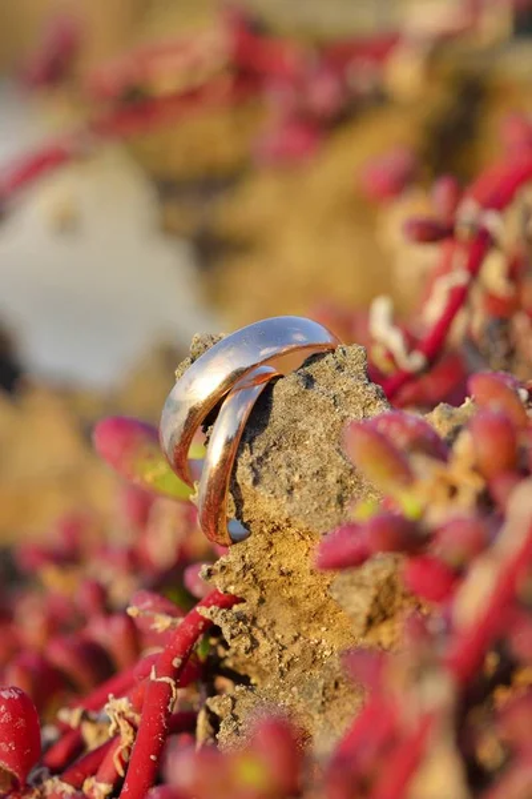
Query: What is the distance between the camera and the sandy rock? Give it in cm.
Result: 16.0 cm
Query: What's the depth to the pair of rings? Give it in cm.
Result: 15.9 cm
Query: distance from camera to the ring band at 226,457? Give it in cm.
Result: 15.7 cm
